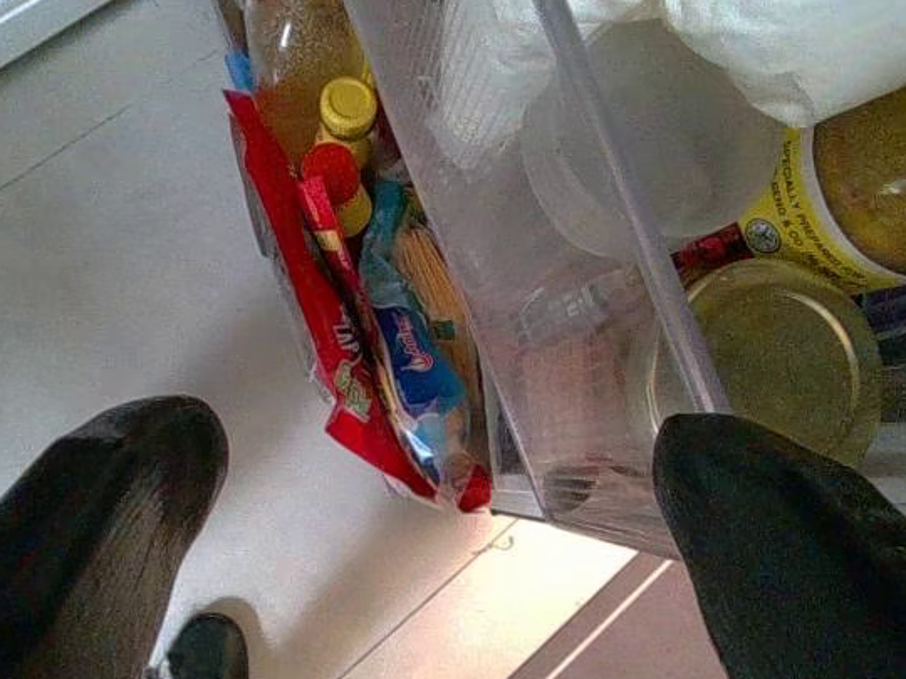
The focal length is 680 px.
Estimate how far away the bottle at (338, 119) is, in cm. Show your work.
True span ≈ 3.1 cm
Endpoints: (320, 117), (372, 125)
Apparent span = √((372 − 320)² + (125 − 117)²) = 53 px
Distance from the camera = focal length × true span ÷ apparent span = 680 × 3.1 ÷ 53 = 39.8 cm
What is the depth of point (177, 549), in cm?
9.0
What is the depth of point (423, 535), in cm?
68.7
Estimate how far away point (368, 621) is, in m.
0.67
